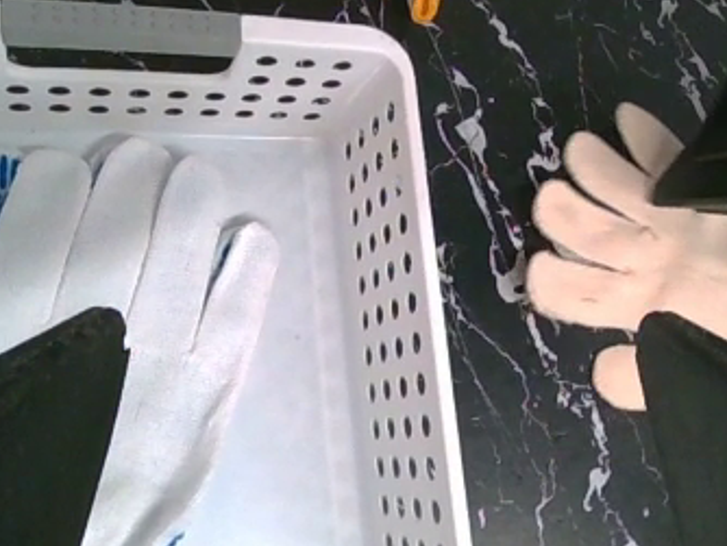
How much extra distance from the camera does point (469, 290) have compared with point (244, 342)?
0.056 metres

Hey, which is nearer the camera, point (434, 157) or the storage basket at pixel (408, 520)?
The storage basket at pixel (408, 520)

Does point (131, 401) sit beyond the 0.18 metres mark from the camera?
Yes

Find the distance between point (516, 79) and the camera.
0.436 metres

